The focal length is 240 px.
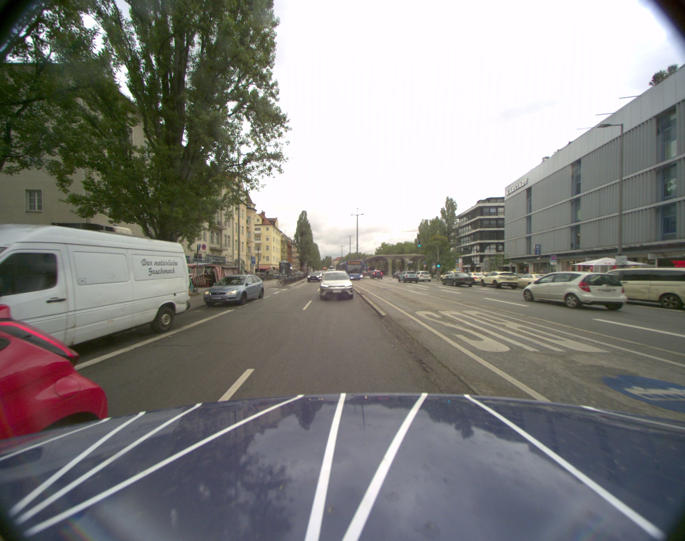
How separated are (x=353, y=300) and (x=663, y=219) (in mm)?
34959

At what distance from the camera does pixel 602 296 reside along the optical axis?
895 centimetres

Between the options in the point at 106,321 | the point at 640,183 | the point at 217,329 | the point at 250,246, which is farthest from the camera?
the point at 250,246

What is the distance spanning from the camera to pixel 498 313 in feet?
31.0

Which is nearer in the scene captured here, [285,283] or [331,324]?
[331,324]

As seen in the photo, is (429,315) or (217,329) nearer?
(217,329)

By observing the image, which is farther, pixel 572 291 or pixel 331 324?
pixel 572 291

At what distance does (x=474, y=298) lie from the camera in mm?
14900

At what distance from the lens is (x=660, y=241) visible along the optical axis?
82.1 feet

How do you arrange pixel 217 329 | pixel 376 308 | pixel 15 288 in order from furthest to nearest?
pixel 376 308
pixel 217 329
pixel 15 288

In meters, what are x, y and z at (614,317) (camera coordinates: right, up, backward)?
(10.32, -1.69, -9.17)

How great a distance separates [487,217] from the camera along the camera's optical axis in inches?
2780

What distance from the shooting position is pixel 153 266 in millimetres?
6220

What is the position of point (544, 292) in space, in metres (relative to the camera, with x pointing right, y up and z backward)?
(9.71, -0.91, -11.64)

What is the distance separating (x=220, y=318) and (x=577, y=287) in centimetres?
1435

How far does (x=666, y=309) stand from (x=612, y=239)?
26927 mm

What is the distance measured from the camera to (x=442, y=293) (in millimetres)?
18244

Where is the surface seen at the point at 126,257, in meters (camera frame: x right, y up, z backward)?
(-4.93, 0.35, -5.45)

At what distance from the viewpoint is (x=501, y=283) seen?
22.0 meters

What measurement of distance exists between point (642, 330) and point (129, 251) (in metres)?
14.1

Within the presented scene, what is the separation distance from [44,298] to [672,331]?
14784mm

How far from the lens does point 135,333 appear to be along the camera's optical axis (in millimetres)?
5633

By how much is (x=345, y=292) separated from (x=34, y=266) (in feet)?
34.4
